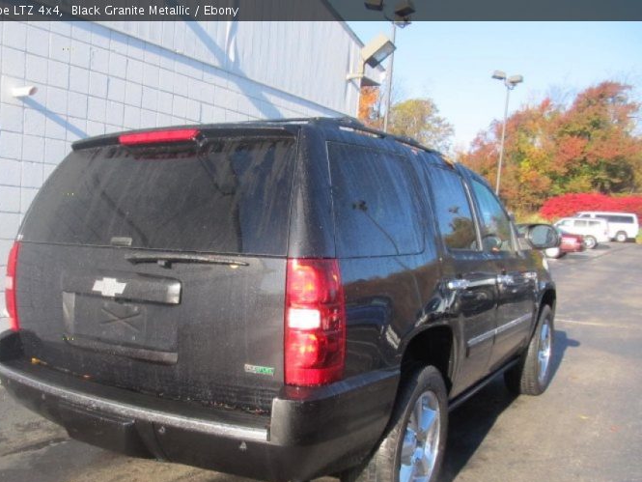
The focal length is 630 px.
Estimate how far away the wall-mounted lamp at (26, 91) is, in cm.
518.8
